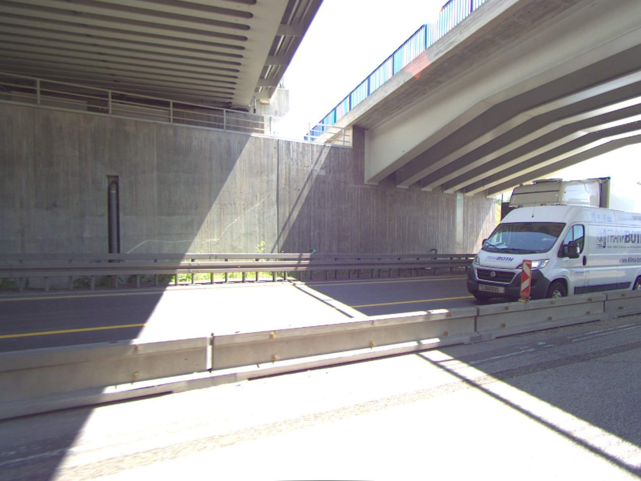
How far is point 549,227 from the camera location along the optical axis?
10.2 meters

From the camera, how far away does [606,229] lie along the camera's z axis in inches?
384

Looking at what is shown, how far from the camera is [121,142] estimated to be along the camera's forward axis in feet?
49.6

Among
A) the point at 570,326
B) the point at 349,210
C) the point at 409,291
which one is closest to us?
the point at 570,326

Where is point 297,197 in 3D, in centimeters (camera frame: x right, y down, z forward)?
(-112, -198, 1895)

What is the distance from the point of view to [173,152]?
16025mm

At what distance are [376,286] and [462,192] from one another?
1575cm

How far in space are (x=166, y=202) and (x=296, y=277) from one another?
663 cm

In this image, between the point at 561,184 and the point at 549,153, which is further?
the point at 549,153

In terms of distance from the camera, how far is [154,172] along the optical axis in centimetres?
1573

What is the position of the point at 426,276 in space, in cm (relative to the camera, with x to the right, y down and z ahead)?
(403, 131, 1498)

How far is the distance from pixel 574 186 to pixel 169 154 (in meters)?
15.8

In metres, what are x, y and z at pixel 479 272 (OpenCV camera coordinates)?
(3.90, 0.75, 9.59)

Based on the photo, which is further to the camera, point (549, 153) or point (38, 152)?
point (549, 153)

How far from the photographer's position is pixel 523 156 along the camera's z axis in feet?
60.7

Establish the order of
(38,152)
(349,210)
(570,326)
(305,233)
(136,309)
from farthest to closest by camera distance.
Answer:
(349,210) → (305,233) → (38,152) → (136,309) → (570,326)

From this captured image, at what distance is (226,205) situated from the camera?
56.6 feet

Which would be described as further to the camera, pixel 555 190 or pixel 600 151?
pixel 600 151

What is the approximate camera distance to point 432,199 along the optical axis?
2359 centimetres

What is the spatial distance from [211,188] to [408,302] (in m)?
10.9

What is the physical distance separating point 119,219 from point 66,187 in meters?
1.97

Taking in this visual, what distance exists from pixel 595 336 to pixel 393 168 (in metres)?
16.6

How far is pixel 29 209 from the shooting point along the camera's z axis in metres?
13.8
